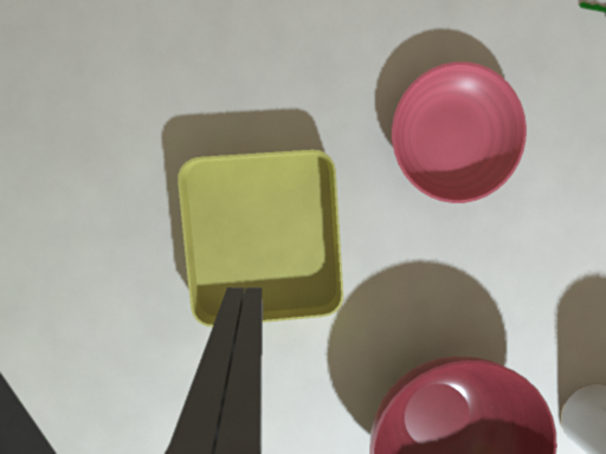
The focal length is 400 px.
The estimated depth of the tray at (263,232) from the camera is 15.9 inches.
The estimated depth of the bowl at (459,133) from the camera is 16.1 inches.
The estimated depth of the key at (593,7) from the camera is 16.1 inches.
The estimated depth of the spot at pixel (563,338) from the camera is 17.5 inches.
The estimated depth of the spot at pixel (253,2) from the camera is 15.2 inches.
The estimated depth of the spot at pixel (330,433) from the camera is 17.0 inches.
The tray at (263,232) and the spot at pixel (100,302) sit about 6.9 inches from each other.
